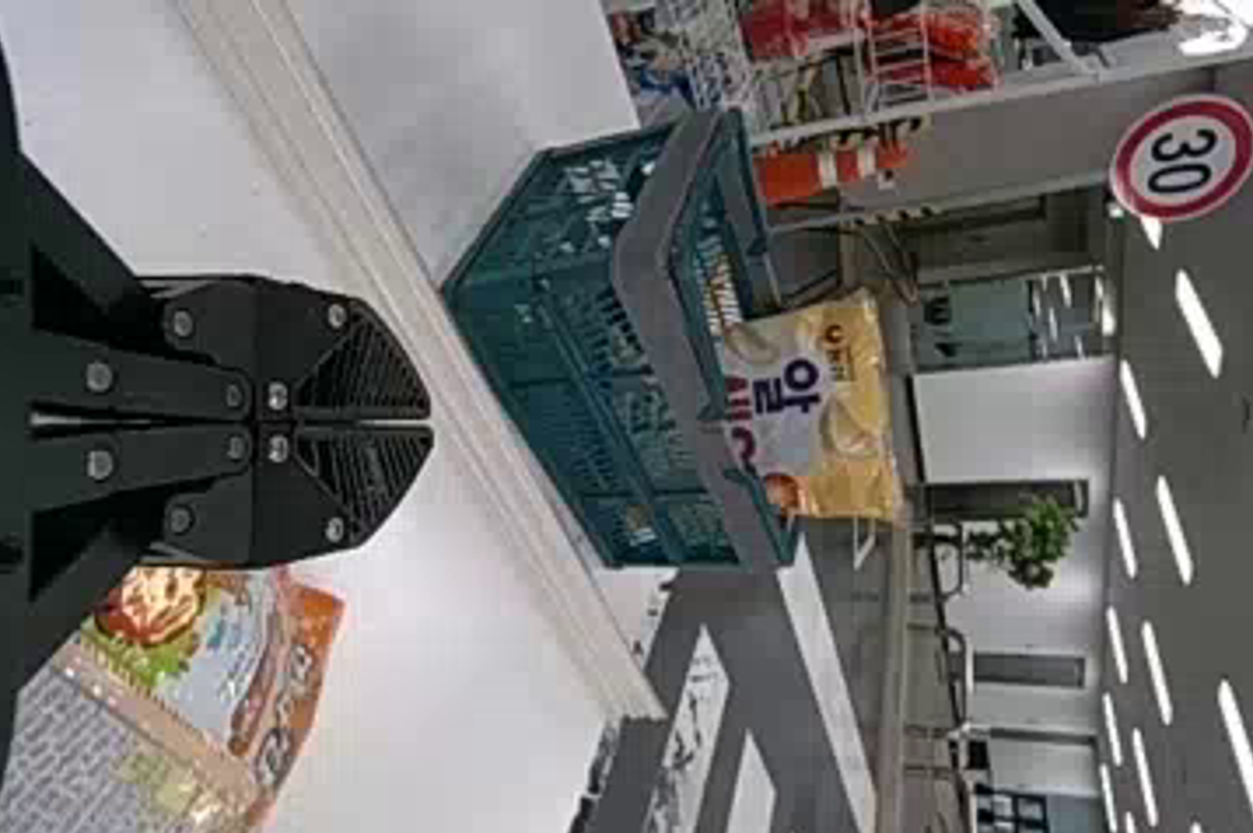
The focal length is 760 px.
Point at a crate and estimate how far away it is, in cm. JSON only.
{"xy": [614, 267], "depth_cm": 42.4}
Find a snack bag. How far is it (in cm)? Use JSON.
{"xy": [799, 358], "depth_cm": 60.5}
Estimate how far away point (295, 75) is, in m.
0.345
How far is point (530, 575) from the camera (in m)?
0.536
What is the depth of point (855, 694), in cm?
563.0
